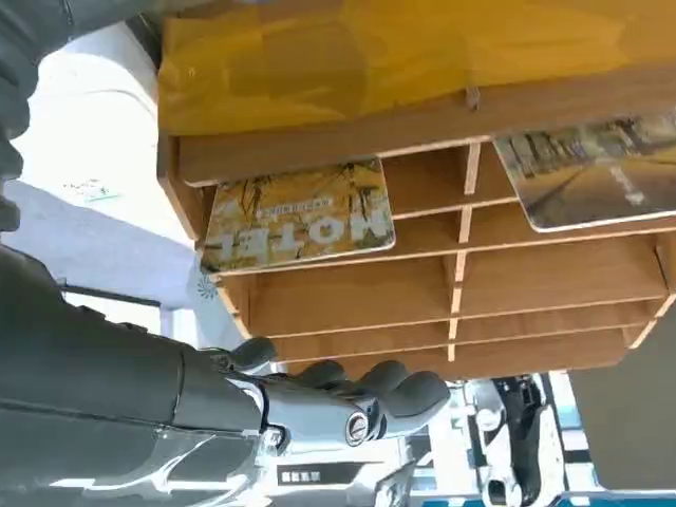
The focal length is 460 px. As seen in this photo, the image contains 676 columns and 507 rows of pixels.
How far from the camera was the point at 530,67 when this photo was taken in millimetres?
141

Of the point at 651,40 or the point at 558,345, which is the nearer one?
the point at 651,40

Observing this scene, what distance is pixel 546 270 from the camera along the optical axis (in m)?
0.219

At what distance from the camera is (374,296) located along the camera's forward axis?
0.222 meters

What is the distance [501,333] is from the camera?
9.21 inches

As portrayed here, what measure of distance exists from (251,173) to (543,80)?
0.309 ft

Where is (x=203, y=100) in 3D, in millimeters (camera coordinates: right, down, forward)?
(-44, -50, 150)

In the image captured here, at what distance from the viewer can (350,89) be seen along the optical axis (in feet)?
0.479

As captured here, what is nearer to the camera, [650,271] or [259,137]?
[259,137]

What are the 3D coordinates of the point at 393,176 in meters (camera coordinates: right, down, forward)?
(0.020, -0.028, 0.166)

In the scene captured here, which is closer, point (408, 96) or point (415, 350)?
point (408, 96)

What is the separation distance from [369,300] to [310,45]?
0.118 m

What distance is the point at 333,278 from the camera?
226mm

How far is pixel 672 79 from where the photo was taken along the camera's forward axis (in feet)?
0.447

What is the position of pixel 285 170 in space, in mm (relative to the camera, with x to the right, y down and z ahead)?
(-16, -26, 143)

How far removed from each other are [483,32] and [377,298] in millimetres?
122

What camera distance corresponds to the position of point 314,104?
146mm

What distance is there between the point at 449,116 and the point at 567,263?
0.391 feet

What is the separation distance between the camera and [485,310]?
21.5 cm

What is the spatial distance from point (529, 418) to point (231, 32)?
84.46 inches

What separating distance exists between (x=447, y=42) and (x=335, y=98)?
39 millimetres
